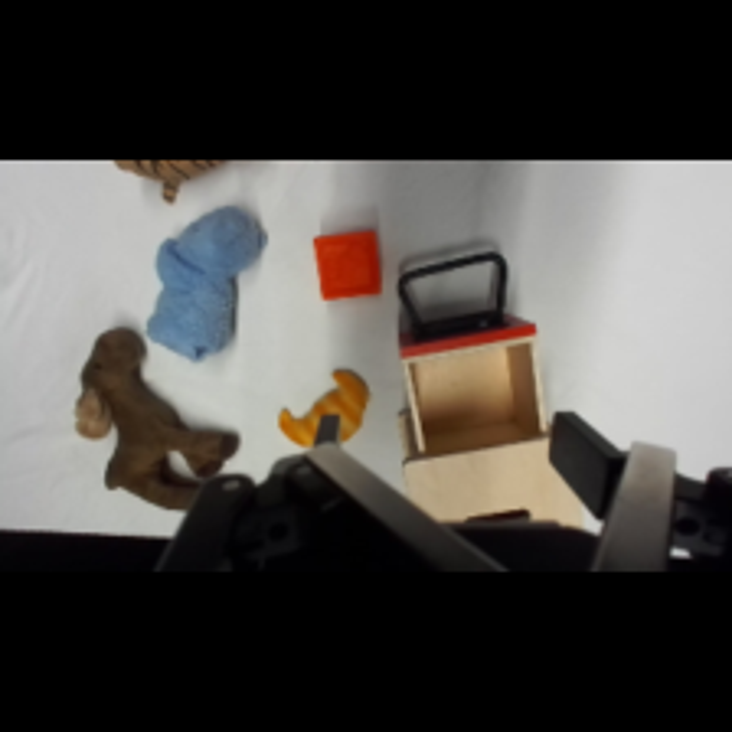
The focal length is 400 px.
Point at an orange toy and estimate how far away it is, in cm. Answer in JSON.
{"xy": [348, 266], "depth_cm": 36.5}
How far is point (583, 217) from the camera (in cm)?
39.1
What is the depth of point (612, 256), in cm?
40.1
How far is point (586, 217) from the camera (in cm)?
39.1
